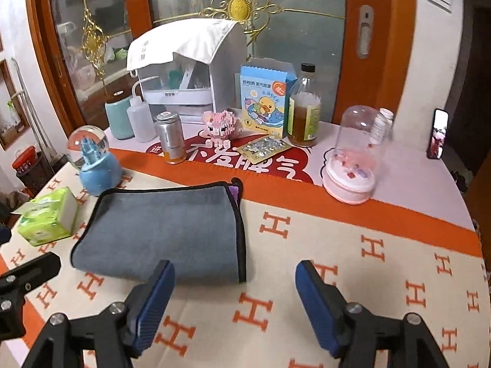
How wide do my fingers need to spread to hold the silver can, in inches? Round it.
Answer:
Approximately 2 inches.
